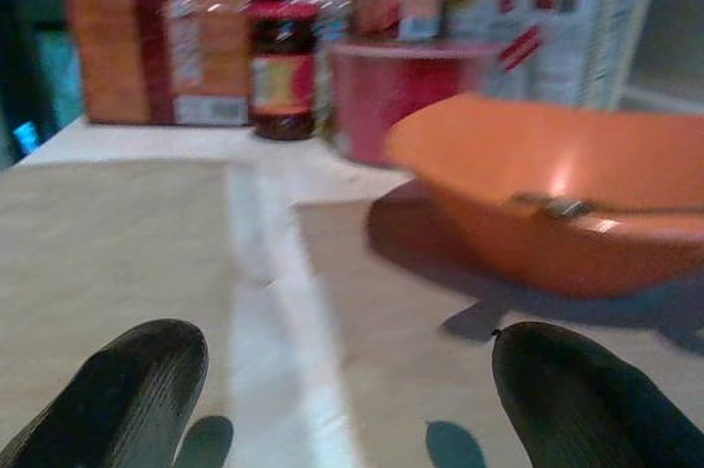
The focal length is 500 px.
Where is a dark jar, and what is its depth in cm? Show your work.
Position in the image: (284, 37)
Edges: (250, 70), (314, 70)
Apparent size = 314 - 250 = 64 px
Physical size ≈ 5.6 cm
Distance from the camera = focal length × physical size / apparent size = 500 × 5.6 / 64 = 43.8 cm
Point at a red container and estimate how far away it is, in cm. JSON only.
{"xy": [369, 99], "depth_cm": 37.0}
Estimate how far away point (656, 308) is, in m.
0.220
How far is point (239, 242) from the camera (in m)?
0.274
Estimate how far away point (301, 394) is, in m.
0.173
